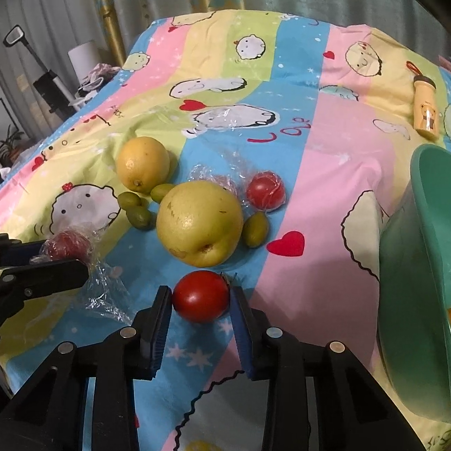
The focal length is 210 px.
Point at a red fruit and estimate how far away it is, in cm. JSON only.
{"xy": [201, 295], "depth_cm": 11.2}
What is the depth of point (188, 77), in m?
0.44
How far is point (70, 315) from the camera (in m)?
0.14
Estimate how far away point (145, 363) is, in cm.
6.8
